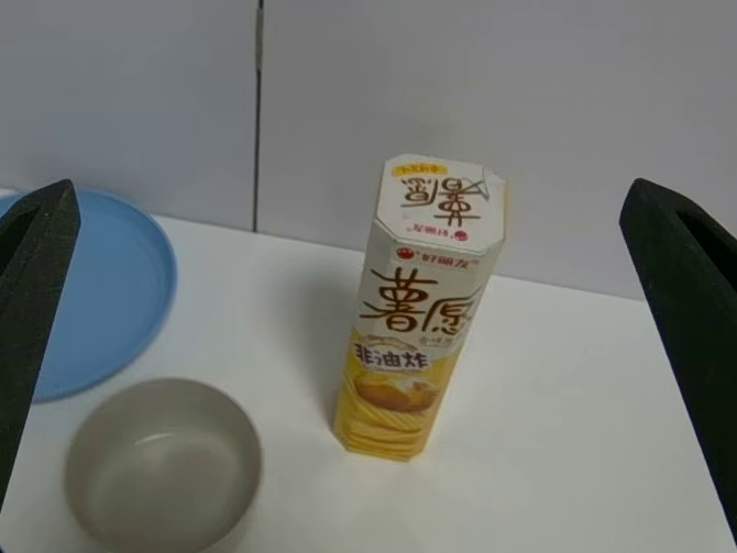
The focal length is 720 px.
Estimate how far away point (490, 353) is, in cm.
54.3
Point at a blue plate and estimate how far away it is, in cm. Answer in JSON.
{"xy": [121, 279], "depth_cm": 56.8}
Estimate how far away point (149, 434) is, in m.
0.47
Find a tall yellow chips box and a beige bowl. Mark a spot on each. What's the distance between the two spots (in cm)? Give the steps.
Tall yellow chips box: at (439, 216), depth ≈ 32.6 cm
Beige bowl: at (165, 444), depth ≈ 46.7 cm
Difference in the image plane ≈ 20.9 cm
Depth difference = 46.7 - 32.6 = 14.1 cm
Distance = √(difference in the image plane² + depth difference²) = √(20.9² + 14.1²) = 25.2 cm
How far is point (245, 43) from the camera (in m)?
0.48
